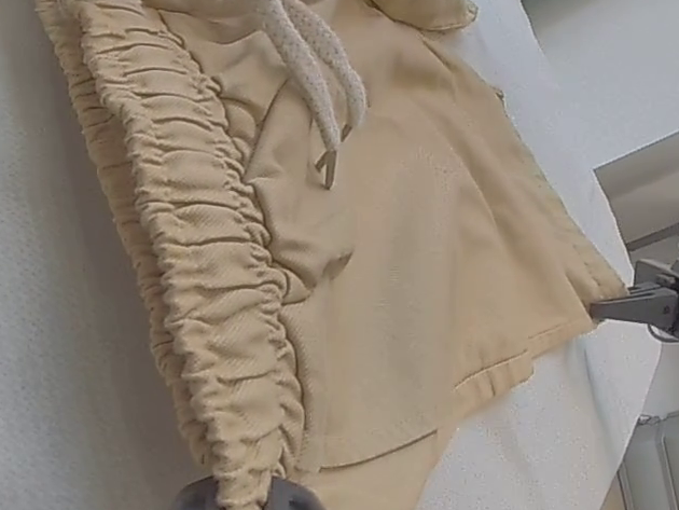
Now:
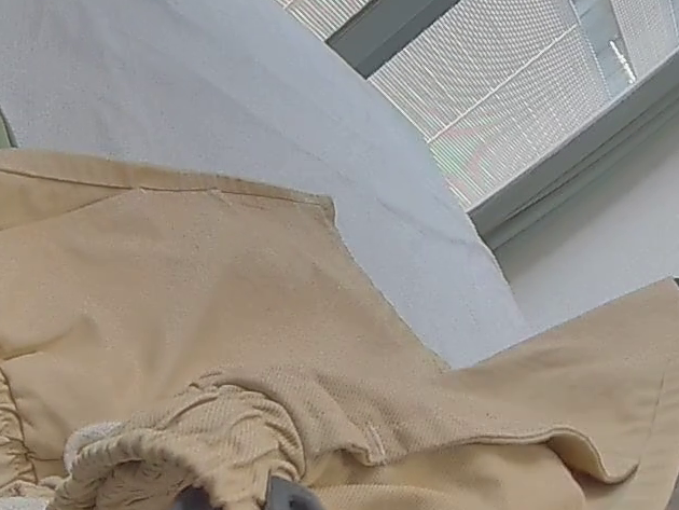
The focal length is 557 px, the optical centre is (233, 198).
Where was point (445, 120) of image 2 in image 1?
out of view
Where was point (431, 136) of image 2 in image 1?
out of view
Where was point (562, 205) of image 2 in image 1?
out of view
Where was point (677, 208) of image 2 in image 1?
out of view
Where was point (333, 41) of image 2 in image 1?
out of view
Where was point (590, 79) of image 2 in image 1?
out of view
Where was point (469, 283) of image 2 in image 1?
out of view
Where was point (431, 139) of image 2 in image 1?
out of view
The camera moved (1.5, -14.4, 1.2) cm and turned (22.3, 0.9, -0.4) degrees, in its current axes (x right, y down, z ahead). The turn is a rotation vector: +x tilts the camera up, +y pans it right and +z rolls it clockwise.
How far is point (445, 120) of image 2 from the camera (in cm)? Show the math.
Match in image 1: out of view, so can't triangulate
Estimated depth ≈ 175.3 cm
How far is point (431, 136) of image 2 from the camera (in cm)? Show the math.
Match in image 1: out of view, so can't triangulate
Estimated depth ≈ 179.2 cm
